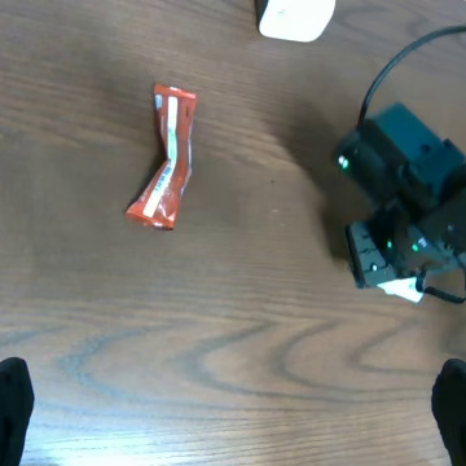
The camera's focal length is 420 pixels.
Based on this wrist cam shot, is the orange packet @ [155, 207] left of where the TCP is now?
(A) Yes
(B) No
(A) Yes
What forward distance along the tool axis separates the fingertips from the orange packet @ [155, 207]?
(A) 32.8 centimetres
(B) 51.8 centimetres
(A) 32.8 centimetres
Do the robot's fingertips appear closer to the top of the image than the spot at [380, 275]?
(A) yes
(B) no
(B) no
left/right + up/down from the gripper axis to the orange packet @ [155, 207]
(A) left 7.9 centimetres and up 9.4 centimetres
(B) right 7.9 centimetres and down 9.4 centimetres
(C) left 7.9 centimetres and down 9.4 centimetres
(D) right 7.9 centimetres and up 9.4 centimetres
(C) left 7.9 centimetres and down 9.4 centimetres
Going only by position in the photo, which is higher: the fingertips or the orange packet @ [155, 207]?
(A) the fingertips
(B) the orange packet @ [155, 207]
(B) the orange packet @ [155, 207]
